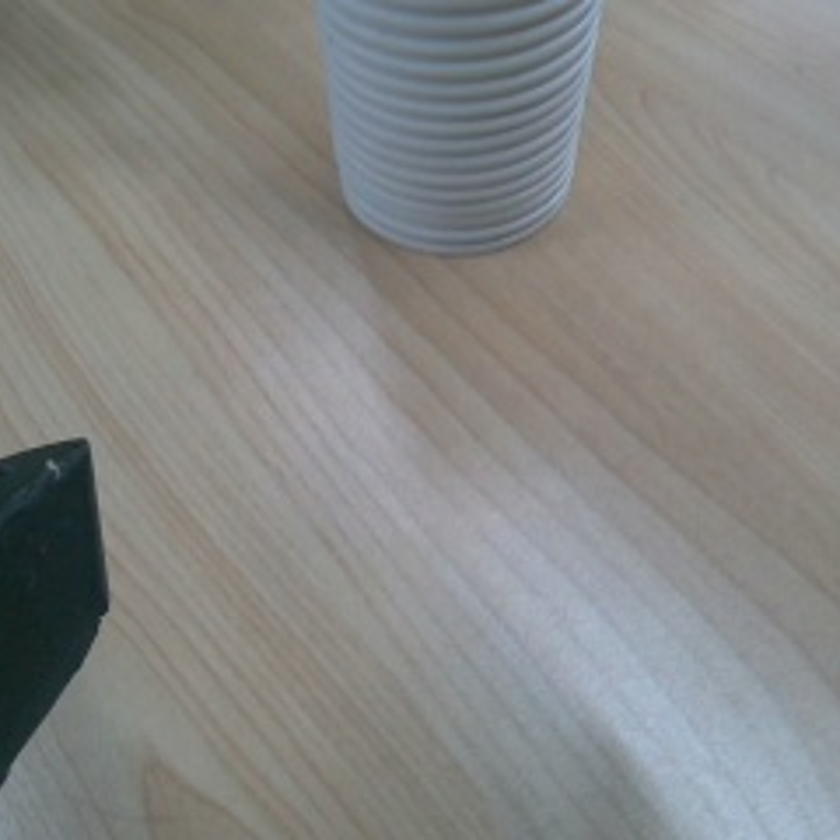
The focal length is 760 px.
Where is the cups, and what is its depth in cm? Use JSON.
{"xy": [460, 120], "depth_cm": 18.2}
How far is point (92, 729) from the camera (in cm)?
15.8
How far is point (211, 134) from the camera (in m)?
0.26
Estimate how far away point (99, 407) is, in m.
0.20
